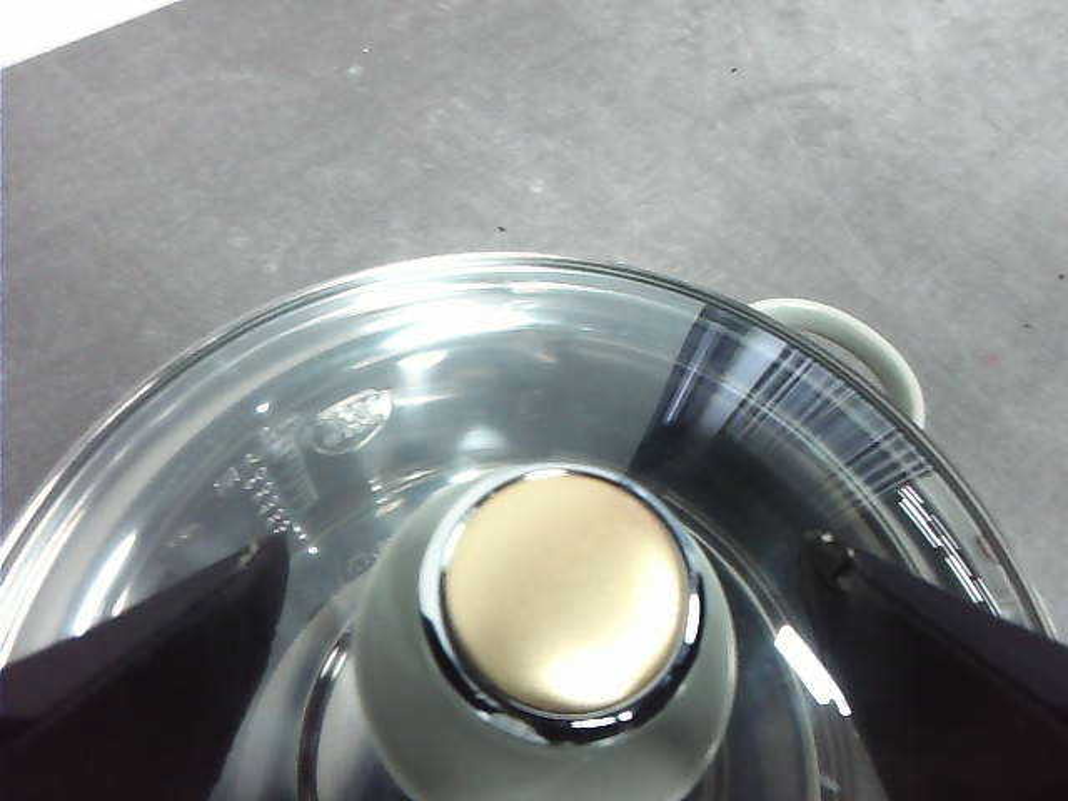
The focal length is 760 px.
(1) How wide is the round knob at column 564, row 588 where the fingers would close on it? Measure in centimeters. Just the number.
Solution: 4.1
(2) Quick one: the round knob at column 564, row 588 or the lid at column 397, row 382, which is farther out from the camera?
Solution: lid
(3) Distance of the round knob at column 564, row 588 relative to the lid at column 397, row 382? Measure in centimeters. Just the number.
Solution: 11.3
